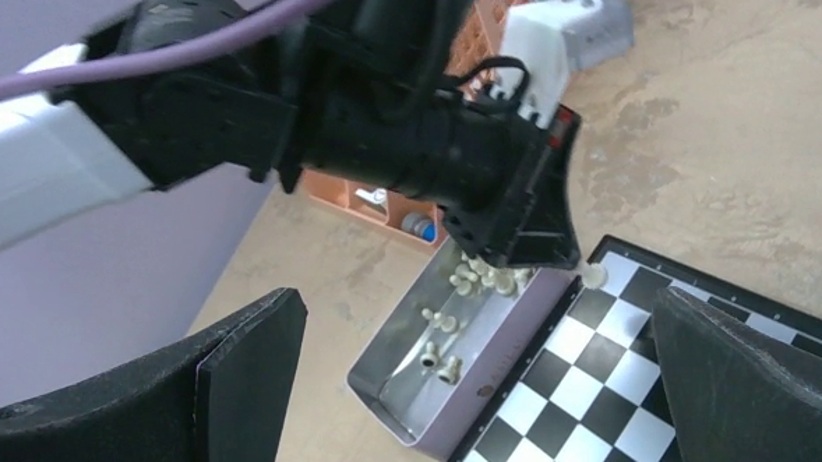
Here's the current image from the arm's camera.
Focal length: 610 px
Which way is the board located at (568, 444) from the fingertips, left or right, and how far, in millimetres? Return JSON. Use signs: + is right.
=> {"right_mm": 62}
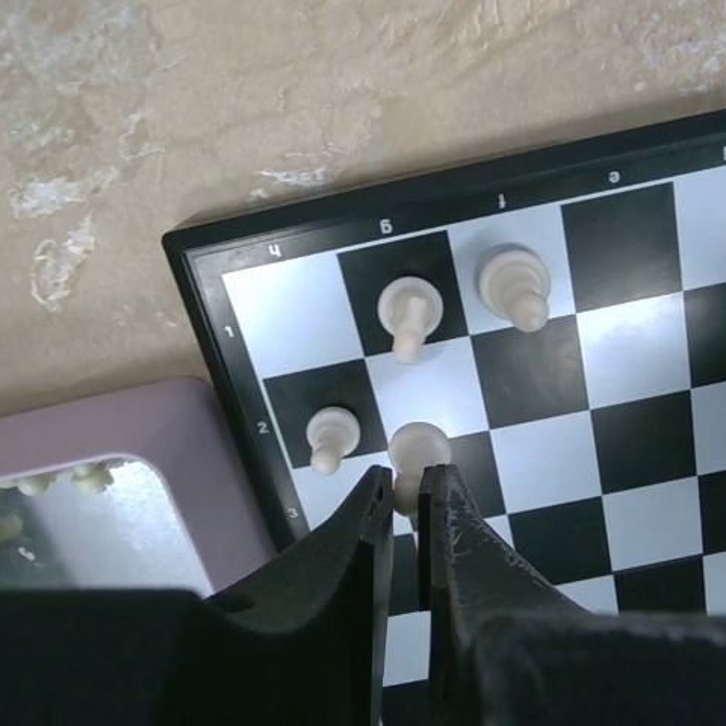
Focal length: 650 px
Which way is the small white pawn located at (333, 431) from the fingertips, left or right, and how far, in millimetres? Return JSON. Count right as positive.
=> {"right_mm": -28}
